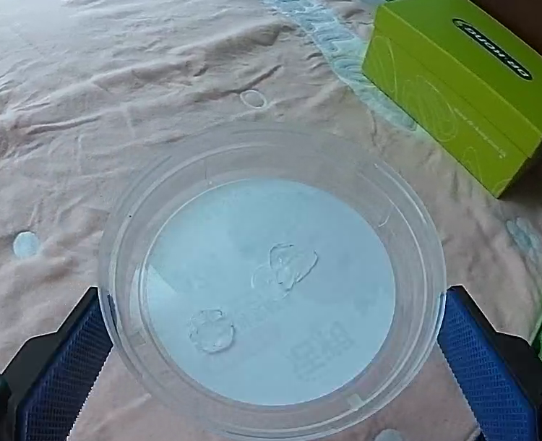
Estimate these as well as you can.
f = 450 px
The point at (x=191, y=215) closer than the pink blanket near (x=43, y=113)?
Yep.
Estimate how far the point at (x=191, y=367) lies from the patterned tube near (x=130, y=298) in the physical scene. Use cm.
No patterned tube in this image.
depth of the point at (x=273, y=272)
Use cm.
12.8
